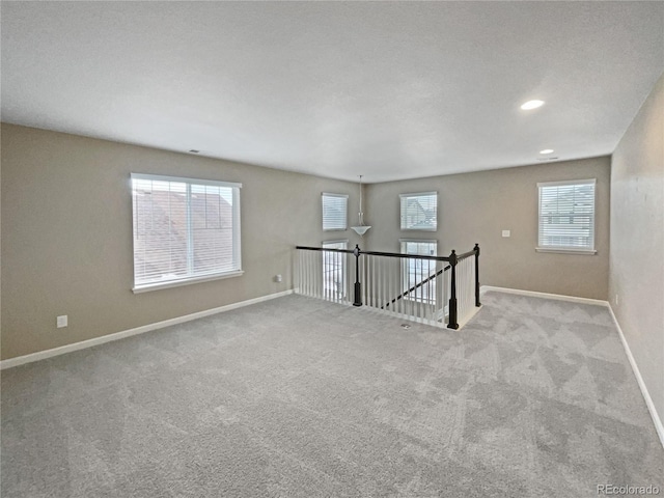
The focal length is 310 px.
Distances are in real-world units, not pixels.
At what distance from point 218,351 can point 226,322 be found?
103 centimetres

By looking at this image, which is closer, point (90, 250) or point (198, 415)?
point (198, 415)

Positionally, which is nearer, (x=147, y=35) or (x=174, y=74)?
(x=147, y=35)

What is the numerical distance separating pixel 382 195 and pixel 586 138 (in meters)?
4.44

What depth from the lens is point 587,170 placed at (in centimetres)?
506

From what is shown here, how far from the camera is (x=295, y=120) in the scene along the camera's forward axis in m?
3.13

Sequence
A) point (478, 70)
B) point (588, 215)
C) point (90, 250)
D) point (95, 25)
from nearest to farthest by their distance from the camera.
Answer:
point (95, 25)
point (478, 70)
point (90, 250)
point (588, 215)

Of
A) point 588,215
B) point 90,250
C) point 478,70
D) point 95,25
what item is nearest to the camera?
point 95,25

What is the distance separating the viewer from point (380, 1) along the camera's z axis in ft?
4.82

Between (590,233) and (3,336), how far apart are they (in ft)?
26.2

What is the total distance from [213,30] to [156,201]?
122 inches

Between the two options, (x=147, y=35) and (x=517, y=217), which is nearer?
(x=147, y=35)

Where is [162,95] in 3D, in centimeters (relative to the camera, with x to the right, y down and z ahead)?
(-140, -126, 252)

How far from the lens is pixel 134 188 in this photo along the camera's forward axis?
13.0 ft

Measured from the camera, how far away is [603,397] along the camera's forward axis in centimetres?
245

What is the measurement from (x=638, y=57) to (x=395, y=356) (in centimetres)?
299

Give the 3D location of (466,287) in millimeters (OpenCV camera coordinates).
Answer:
(1998, 579, 4539)

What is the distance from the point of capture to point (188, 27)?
1661mm

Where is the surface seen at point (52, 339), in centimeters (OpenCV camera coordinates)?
(-311, 101, 340)

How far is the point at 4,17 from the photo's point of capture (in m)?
1.54

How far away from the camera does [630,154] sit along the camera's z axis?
3.26 m

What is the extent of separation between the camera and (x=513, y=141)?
395 cm

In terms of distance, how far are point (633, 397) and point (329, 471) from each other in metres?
2.51
